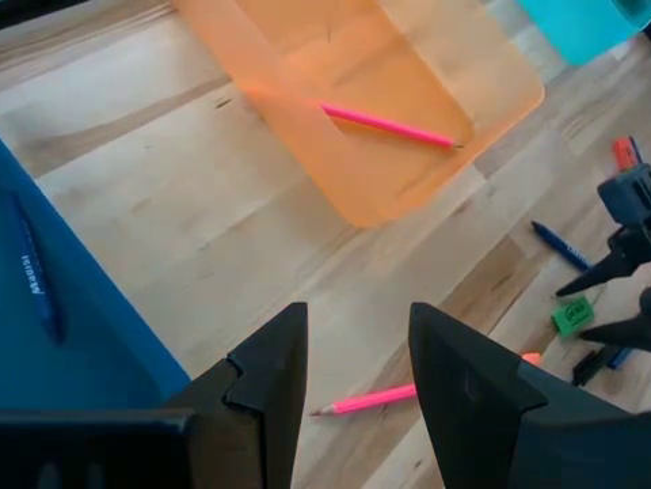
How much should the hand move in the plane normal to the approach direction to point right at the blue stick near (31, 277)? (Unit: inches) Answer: It's 6.7 inches left and 1.6 inches down in the gripper's frame.
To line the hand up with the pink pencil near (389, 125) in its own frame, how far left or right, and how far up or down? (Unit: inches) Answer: Move 1.6 inches right and 1.1 inches up.
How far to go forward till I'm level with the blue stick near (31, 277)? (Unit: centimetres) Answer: Looks like 12.2 centimetres.
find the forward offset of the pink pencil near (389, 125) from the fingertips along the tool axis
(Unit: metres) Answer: Still 0.270 metres.
